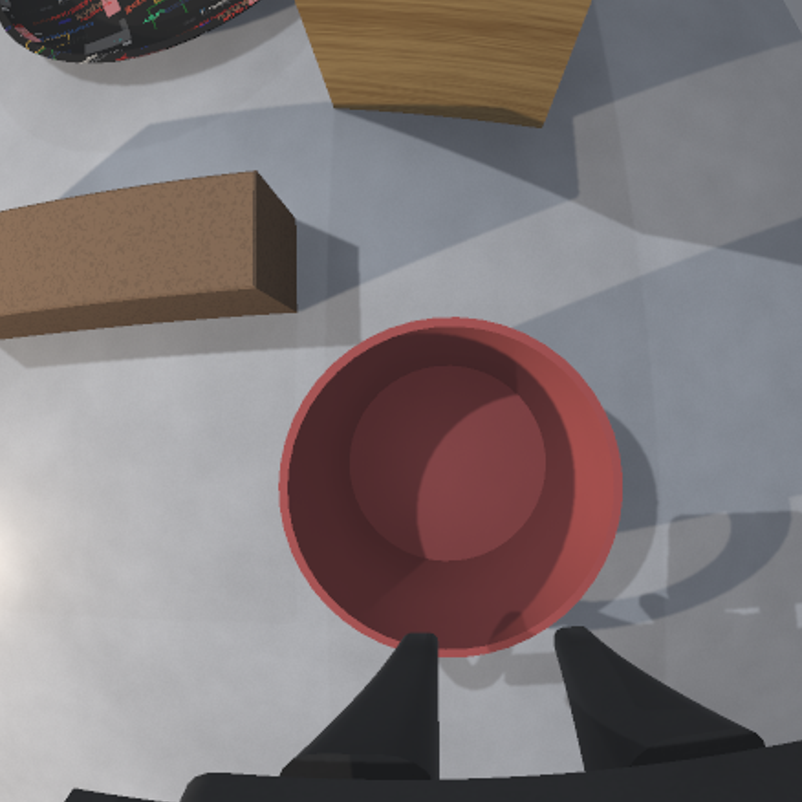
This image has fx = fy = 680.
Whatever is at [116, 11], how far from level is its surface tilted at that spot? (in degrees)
0°
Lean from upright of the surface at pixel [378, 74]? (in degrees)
0°
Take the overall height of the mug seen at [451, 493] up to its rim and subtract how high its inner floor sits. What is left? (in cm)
7.1 cm
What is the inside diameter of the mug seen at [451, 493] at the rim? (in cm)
8.1 cm
